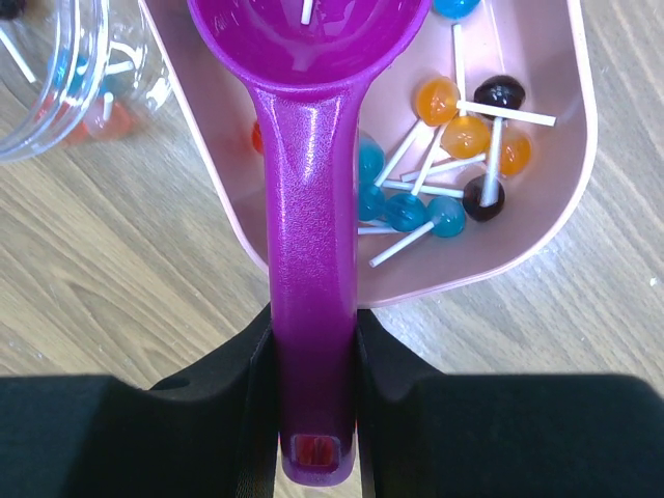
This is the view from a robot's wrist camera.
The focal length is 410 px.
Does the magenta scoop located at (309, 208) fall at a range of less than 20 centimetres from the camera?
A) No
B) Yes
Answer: B) Yes
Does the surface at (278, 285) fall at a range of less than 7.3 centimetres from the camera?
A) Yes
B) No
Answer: B) No
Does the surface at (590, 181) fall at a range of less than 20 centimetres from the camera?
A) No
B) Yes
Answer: B) Yes
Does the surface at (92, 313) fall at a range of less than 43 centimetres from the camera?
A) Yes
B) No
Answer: A) Yes
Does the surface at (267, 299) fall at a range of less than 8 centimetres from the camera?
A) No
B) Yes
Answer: A) No
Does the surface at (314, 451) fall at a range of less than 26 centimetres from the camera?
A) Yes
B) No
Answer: A) Yes
